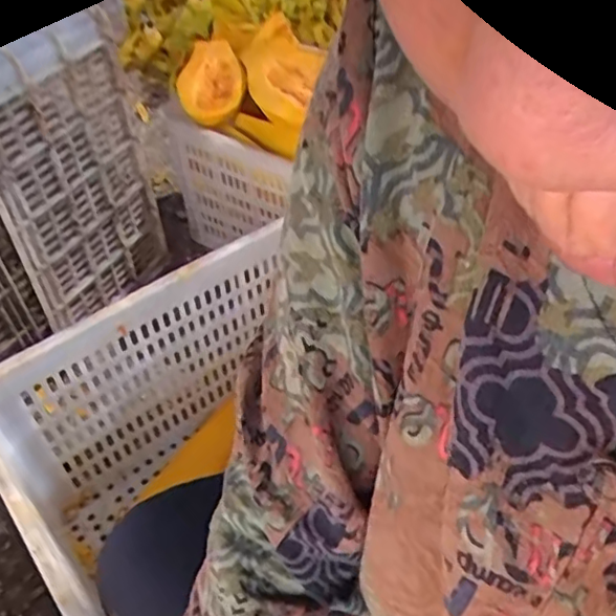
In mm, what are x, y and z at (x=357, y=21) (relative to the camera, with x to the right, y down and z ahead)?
(18, -106, 241)

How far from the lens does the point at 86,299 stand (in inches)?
44.69

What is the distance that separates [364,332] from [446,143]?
0.08 metres

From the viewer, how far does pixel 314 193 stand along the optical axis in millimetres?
264

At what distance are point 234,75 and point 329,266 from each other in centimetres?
100.3

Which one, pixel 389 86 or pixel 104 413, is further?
pixel 104 413

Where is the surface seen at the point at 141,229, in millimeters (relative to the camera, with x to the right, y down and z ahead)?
(-305, -143, 1194)

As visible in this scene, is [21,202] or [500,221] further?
[21,202]

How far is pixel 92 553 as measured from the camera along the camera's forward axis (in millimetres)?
910

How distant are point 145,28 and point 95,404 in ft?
5.17

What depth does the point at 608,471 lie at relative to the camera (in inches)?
7.42

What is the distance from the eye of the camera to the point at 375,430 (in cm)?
27.5

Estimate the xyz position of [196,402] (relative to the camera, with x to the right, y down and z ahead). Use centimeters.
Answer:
(-17.7, 15.1, 103.4)

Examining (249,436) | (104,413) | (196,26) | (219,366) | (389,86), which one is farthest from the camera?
(196,26)

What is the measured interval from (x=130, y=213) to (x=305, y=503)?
3.056ft

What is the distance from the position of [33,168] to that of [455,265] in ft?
2.79

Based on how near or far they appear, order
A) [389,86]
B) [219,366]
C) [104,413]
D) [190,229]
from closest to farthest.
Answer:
[389,86], [104,413], [219,366], [190,229]

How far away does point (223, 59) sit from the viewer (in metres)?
1.24

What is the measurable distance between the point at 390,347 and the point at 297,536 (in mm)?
108

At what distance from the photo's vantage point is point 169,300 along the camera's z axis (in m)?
0.87

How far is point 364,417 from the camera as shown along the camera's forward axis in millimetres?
273

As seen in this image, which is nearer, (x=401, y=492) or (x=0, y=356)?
(x=401, y=492)

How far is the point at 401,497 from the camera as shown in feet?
0.85
